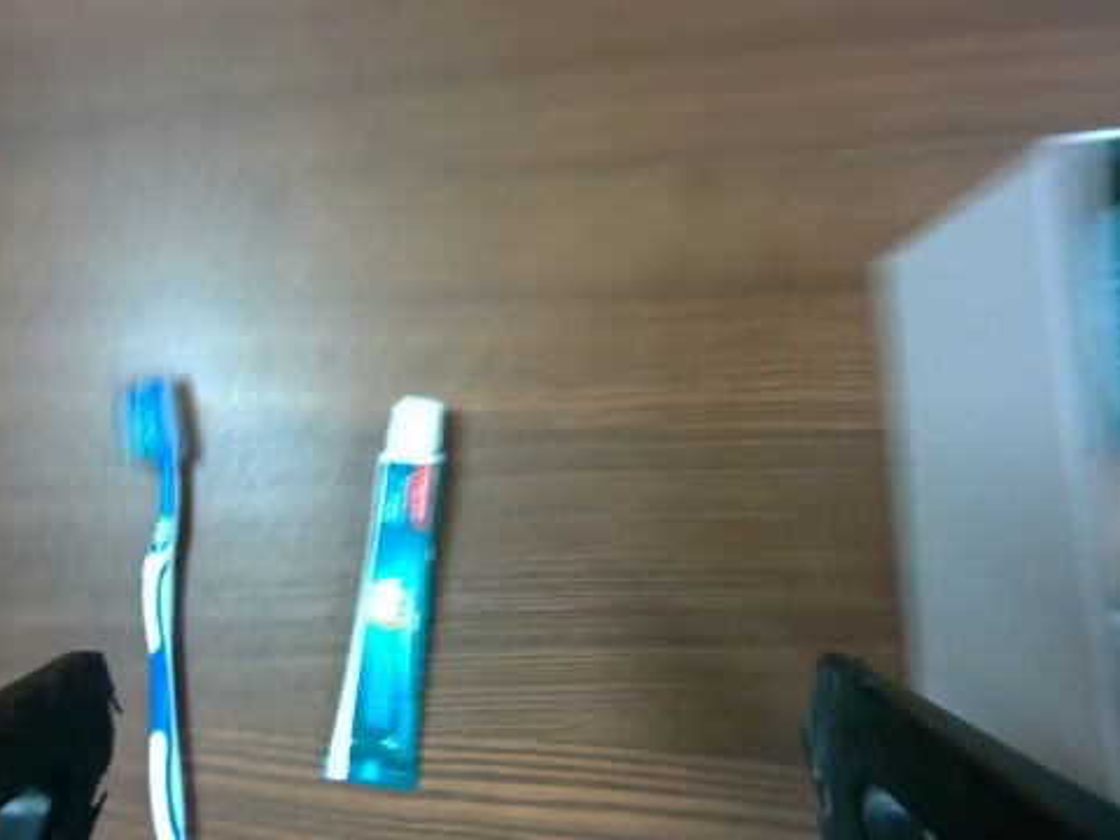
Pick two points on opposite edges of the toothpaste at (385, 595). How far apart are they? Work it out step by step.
Real span ≈ 14.2 cm
Edges: (370, 783), (401, 402)
Span in the image = √((401 − 370)² + (783 − 402)²) = 382 px
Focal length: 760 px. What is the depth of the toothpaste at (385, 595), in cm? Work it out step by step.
Depth = focal length × real span ÷ span in the image = 760 × 14.2 ÷ 382 = 28.3 cm
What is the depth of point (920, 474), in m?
0.256
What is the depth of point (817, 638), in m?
0.272
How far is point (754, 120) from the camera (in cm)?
29.5
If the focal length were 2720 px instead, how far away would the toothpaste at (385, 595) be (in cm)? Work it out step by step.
Depth = focal length × real span ÷ span in the image = 2720 × 14.2 ÷ 382 = 101.1 cm
